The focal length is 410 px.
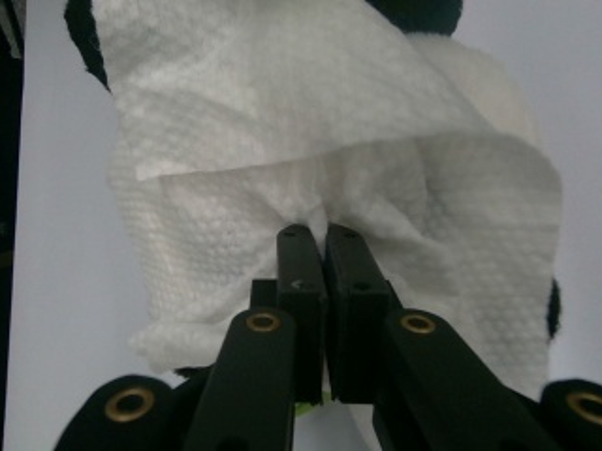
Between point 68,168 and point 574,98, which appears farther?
point 574,98

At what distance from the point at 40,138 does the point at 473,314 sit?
23.7 cm

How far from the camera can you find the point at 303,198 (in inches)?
3.88

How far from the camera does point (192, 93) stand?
3.61 inches

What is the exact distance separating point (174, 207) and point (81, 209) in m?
0.14

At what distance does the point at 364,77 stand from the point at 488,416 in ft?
0.21

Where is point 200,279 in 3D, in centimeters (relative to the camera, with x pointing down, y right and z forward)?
(1.5, -2.9, 11.5)

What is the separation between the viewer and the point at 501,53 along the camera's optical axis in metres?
0.27

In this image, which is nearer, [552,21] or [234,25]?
[234,25]

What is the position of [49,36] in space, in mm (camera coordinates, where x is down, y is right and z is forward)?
(-120, -159, 248)

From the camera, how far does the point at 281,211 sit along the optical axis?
0.334ft

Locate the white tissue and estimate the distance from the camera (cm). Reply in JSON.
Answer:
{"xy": [328, 179], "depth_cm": 9.7}

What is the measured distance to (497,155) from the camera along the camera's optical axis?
0.301 feet

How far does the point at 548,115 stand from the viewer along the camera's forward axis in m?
0.25

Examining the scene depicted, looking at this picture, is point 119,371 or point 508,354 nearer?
point 508,354

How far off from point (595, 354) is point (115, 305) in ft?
0.76

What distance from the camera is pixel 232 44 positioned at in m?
0.09

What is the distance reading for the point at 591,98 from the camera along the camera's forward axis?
25.7 centimetres
